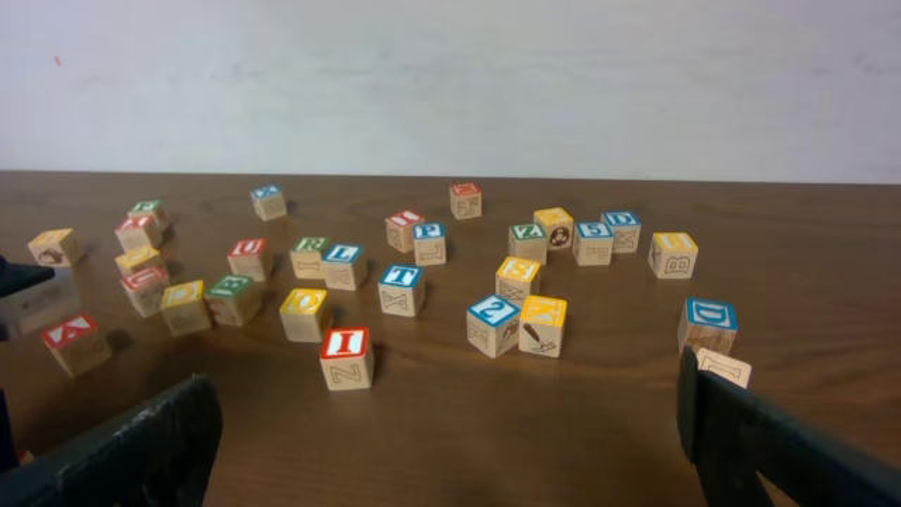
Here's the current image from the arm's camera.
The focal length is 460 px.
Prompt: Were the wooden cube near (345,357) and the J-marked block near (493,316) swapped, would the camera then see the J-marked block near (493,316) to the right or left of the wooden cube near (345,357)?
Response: Left

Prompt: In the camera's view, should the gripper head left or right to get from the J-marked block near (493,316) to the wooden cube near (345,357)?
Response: Left

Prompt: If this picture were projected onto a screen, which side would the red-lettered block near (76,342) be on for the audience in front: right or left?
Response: Left

